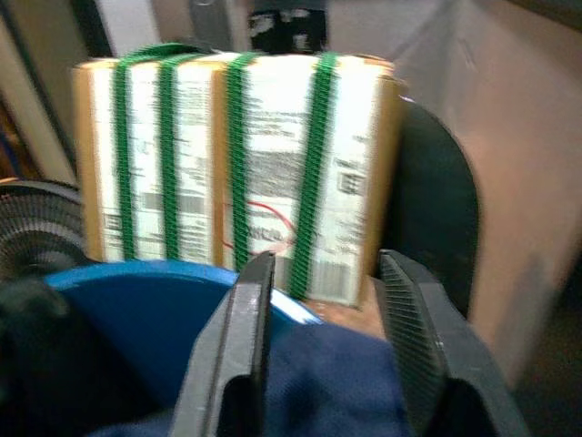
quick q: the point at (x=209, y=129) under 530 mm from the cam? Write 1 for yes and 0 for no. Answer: 1
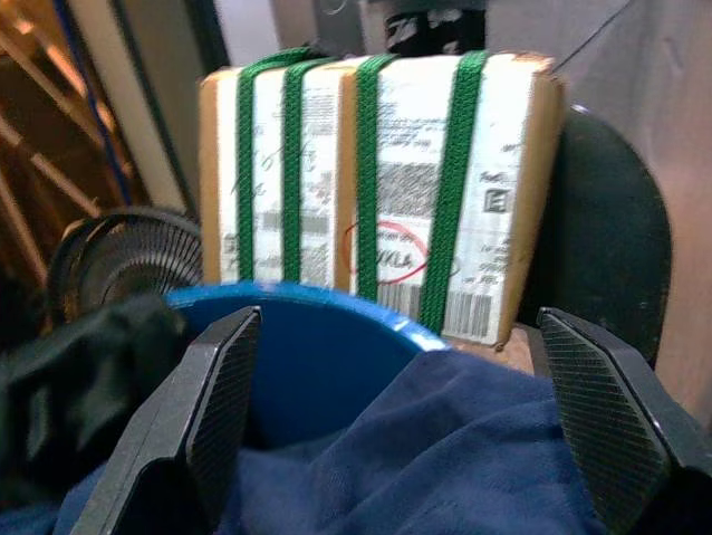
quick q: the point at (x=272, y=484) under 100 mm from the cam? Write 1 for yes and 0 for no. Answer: 0
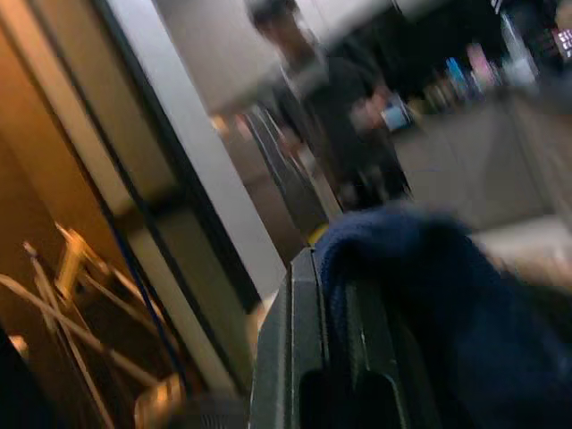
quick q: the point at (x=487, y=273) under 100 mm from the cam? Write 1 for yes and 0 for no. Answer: 1
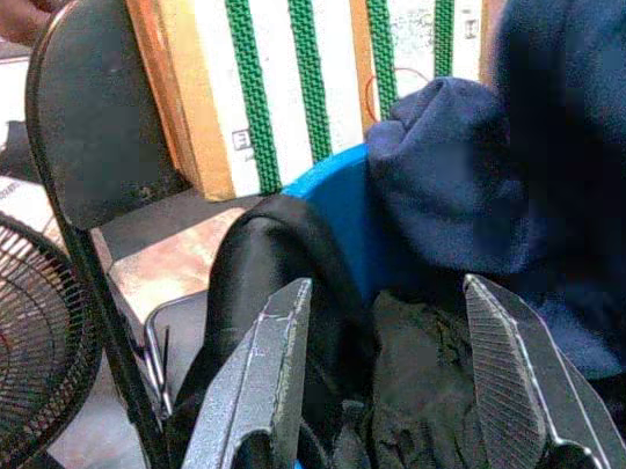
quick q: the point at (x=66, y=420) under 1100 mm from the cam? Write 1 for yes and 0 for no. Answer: 1
